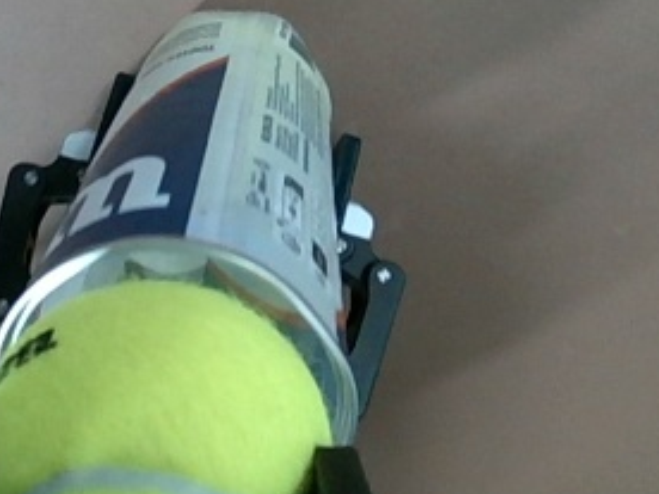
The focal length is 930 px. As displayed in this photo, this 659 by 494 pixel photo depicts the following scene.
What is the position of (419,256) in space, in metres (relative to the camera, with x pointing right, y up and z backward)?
(0.037, -0.003, -0.406)

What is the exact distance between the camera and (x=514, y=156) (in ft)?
1.270

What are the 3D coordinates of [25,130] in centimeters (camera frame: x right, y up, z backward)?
(-12.5, 4.8, -36.7)

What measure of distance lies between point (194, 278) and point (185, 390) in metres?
0.035

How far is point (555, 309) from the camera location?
16.58 inches

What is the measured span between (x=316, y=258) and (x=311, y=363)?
0.023 meters

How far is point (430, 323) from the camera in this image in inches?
16.64

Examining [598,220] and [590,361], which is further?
[590,361]

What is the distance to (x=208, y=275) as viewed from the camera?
0.175 m

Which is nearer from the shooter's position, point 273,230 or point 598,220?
point 273,230

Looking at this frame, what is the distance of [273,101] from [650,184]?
0.697ft

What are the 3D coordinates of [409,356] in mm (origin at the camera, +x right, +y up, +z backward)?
(35, -48, -431)

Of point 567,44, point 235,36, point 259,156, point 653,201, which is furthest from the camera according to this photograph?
point 653,201

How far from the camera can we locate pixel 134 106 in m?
0.249

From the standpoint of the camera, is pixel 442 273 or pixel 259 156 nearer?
pixel 259 156

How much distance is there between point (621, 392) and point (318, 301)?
0.960 feet

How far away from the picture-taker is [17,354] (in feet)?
0.504

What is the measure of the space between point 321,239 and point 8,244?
0.133 meters

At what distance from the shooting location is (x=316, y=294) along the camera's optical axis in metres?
0.187

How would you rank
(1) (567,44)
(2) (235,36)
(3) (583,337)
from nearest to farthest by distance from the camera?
(2) (235,36)
(1) (567,44)
(3) (583,337)

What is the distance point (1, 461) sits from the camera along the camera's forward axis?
14.0cm

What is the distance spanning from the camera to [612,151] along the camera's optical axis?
0.387 meters

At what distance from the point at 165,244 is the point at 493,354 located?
0.281 metres
